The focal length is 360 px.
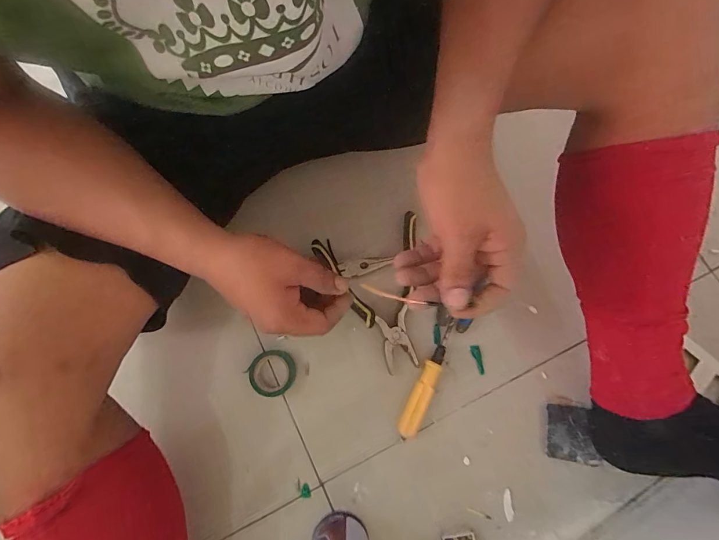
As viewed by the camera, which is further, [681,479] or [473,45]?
[681,479]

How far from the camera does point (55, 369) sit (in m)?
0.295

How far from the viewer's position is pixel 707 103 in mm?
292

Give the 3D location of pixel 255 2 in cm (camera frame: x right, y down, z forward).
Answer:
(-6.3, -16.2, 21.4)

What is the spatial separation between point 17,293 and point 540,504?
1.923ft

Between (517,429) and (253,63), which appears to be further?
(517,429)

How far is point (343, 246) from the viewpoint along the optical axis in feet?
1.671

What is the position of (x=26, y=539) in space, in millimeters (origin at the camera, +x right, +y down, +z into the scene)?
(-271, 218, 290)

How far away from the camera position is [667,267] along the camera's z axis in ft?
1.151

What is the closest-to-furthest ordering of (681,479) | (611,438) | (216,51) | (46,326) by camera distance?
(216,51) < (46,326) < (681,479) < (611,438)

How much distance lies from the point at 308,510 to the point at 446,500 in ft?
0.547

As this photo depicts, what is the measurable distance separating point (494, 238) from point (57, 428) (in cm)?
37.7

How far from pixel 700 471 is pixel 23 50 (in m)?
0.677

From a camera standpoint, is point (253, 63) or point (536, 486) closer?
point (253, 63)

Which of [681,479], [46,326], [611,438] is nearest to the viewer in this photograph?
[46,326]

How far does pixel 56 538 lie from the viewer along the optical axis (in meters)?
0.292

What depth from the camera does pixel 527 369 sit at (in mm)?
488

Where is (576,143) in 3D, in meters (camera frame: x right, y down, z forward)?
(0.218, -0.128, 0.368)

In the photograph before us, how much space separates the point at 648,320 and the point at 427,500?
1.034ft

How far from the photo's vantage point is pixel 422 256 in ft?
1.068

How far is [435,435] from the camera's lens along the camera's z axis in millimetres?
463

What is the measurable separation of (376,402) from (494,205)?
0.997 ft

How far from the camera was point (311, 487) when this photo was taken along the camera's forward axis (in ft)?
1.446
